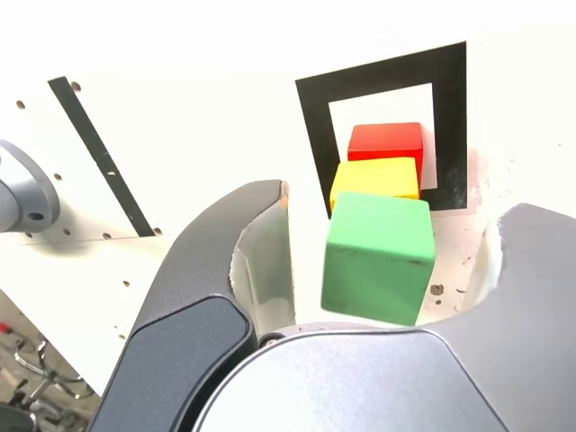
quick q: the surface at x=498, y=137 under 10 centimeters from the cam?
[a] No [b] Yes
a
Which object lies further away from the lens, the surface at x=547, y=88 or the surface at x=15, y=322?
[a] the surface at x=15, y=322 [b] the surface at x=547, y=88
a
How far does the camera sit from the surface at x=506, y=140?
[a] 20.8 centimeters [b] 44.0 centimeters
a
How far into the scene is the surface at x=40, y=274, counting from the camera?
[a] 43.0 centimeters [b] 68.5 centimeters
a
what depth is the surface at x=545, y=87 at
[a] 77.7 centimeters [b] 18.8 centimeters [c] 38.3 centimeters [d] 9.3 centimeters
b
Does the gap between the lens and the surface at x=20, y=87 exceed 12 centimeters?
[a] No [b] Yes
b
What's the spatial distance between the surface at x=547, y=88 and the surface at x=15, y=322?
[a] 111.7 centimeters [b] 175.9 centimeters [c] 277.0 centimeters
c
